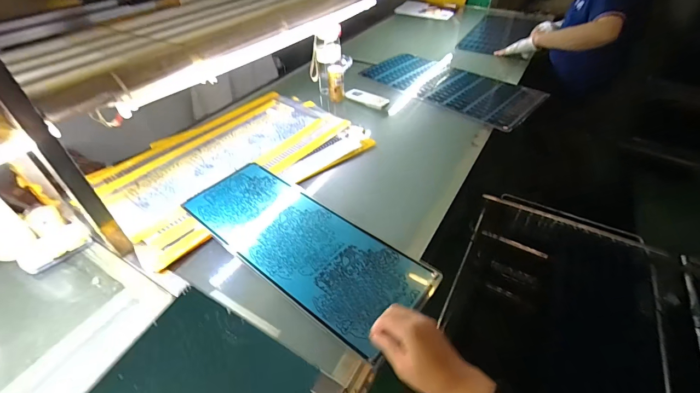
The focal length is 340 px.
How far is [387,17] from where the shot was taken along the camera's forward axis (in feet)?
5.831

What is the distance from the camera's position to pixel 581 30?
1.055 metres

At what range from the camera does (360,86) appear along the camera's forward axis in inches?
63.08

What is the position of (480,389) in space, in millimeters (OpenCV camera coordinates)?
(145, 216, 377)

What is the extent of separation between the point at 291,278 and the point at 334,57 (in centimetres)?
75.7

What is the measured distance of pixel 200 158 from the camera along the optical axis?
0.874m

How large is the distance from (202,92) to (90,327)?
156.8 centimetres

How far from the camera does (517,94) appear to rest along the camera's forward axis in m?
1.119

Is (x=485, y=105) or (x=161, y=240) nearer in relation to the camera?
(x=161, y=240)

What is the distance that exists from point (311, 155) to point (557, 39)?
0.941 metres

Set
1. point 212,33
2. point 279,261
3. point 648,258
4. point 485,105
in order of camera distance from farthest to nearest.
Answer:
1. point 485,105
2. point 648,258
3. point 212,33
4. point 279,261

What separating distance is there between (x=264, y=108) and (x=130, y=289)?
64.2 cm

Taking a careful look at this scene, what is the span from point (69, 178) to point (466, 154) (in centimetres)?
81.7

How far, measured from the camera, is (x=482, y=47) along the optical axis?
138.1cm

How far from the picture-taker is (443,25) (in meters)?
1.938

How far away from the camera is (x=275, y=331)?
0.553 meters

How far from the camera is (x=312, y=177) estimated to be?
82.6 cm

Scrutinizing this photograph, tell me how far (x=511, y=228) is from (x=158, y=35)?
38.92 inches

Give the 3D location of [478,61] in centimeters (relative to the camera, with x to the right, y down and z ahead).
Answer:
(53.7, -56.2, 140.5)

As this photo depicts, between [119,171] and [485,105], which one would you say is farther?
[485,105]

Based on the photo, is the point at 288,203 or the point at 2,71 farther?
the point at 288,203

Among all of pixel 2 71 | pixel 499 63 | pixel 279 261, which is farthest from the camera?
pixel 499 63

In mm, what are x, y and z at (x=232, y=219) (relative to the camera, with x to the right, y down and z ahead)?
(-251, 50, 720)
